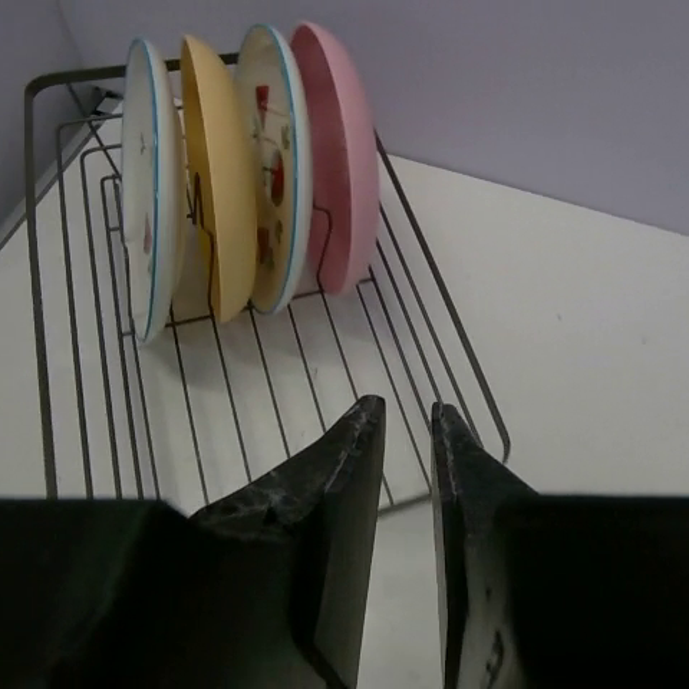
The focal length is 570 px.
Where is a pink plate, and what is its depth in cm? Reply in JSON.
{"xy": [346, 172], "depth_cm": 35.1}
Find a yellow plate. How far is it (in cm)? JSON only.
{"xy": [221, 172], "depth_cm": 30.5}
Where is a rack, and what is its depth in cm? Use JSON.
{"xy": [184, 416], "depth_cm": 43.2}
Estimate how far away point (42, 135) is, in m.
0.563
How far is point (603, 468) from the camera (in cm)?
45.3
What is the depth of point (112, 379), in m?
0.439
